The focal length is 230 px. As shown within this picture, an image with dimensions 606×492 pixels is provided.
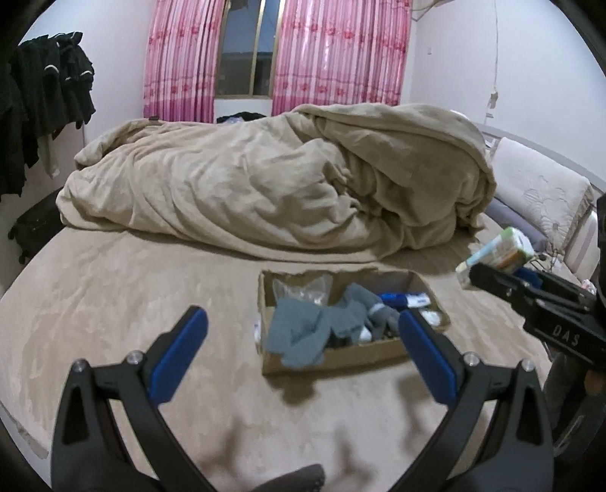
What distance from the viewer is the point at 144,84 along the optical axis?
1818mm

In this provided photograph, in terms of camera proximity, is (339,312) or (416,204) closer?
(339,312)

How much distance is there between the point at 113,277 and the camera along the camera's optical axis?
0.327 meters

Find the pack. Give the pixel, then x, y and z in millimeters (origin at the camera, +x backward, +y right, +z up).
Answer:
(500, 252), at (-134, 159, -6)

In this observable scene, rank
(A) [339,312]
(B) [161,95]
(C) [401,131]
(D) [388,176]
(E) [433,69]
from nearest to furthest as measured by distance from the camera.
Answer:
(A) [339,312]
(C) [401,131]
(D) [388,176]
(E) [433,69]
(B) [161,95]

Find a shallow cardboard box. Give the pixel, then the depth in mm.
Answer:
(341, 358), 238 mm

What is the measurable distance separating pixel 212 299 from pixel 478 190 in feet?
2.061

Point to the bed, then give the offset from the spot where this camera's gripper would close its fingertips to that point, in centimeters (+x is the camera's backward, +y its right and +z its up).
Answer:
[114, 295], offset (-16.3, -31.7, -5.2)

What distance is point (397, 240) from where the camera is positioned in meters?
0.489

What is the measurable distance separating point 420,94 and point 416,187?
2.700 meters

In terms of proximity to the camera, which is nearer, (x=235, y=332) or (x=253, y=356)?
(x=253, y=356)

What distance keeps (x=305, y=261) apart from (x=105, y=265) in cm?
41.9

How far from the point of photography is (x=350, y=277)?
33.8 centimetres

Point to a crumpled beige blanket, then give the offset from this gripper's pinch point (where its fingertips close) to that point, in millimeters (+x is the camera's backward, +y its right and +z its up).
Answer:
[284, 189], offset (-267, -28, 131)

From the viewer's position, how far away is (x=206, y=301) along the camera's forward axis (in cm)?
33.3

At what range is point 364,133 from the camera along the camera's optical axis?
1.259 ft

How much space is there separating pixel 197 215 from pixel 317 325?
32.1cm

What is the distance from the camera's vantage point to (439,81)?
1.703 metres

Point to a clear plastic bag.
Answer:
(301, 290)

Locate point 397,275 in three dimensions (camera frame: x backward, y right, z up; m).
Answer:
(-0.354, 0.157, -0.049)

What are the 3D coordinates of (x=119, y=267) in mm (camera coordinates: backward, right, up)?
(-354, -356, -43)

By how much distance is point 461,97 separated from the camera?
1.471 m

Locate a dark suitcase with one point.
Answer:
(34, 223)
